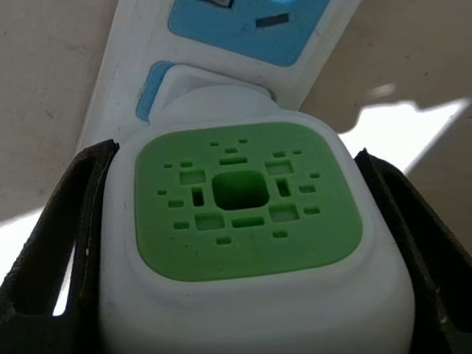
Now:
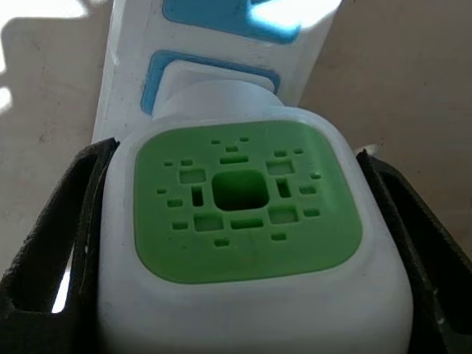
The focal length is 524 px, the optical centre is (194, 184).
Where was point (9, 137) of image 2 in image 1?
[10, 186]
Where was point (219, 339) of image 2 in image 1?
moved
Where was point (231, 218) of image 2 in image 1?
on the gripper
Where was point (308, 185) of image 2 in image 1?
on the gripper
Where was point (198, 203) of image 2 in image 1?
on the gripper
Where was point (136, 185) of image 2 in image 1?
on the gripper
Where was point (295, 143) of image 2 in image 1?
on the gripper
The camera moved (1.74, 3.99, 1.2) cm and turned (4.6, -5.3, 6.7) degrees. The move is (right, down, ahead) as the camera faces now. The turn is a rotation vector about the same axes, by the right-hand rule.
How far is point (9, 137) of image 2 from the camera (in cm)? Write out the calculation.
Match in image 1: (10, 186)
Lens distortion: small
Corrected for the turn = (10, 186) rotated by (-4.6, 5.3, -6.7) degrees = (66, 246)
Parallax in y = 246 − 137 = 109 px
Pixels from centre = 246 − 184 = 62 px
Depth = (focal length × move down − pixels from centre × move ahead) / parallax = (524 × 3.99 − 62 × 1.2) / 109 = (2090.76 − 74.4) / 109 = 2016.36 / 109 = 18.5 cm
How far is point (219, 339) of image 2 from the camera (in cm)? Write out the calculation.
Match in image 1: it moved, so can't triangulate
Depth by eye ≈ 7.4 cm
